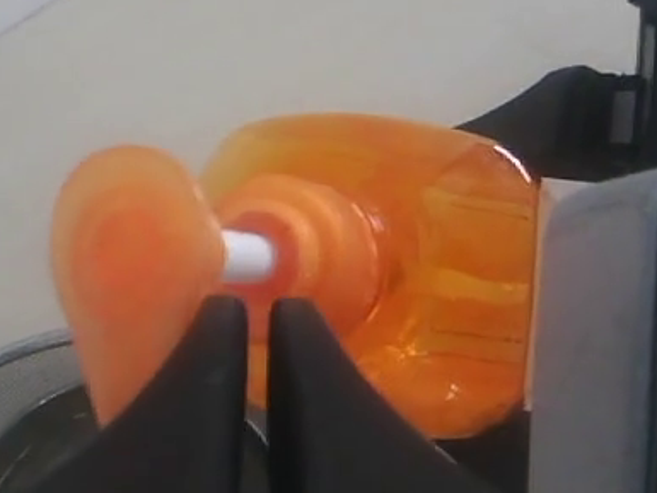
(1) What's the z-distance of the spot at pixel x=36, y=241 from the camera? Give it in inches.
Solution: 17.7 inches
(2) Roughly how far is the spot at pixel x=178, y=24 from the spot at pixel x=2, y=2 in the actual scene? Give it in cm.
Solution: 10.5 centimetres
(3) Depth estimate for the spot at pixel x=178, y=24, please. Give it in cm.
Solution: 50.4 centimetres
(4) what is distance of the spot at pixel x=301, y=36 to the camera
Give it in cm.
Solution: 49.6 centimetres
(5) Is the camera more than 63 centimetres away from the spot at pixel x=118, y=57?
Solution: no
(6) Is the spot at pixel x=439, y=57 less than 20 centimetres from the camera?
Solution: no
